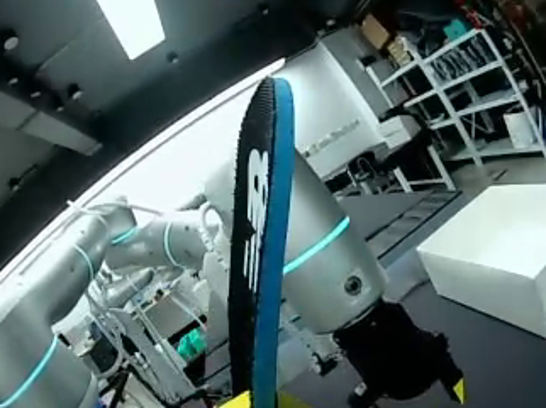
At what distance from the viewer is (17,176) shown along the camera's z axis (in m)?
4.16

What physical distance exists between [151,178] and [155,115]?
0.88m

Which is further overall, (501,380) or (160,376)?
(160,376)

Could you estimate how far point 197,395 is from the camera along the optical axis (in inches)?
70.19

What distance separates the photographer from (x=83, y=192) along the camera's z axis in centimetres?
445.3

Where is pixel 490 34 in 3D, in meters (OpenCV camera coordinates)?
(1.999, -1.678, 2.614)

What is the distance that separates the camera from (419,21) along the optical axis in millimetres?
3189

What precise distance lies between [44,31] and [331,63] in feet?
12.83

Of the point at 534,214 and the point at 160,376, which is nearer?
the point at 534,214

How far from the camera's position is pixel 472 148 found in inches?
150.01

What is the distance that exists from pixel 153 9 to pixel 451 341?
2178mm

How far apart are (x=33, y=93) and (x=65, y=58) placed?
54.0cm

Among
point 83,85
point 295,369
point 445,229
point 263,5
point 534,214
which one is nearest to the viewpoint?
point 534,214

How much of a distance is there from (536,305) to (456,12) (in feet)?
10.68

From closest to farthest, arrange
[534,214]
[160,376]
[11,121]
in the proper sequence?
[534,214]
[160,376]
[11,121]

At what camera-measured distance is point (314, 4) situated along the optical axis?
15.793ft

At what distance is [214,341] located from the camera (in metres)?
1.52

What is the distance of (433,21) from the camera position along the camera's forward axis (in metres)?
3.00

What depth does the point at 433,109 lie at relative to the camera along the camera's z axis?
4563mm

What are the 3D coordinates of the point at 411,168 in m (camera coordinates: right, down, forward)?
(1.600, -0.454, 3.940)

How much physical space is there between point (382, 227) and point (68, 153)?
4.59 meters

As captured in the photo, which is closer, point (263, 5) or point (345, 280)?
point (345, 280)

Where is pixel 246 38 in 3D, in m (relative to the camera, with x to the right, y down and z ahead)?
(-0.364, -2.446, 4.809)
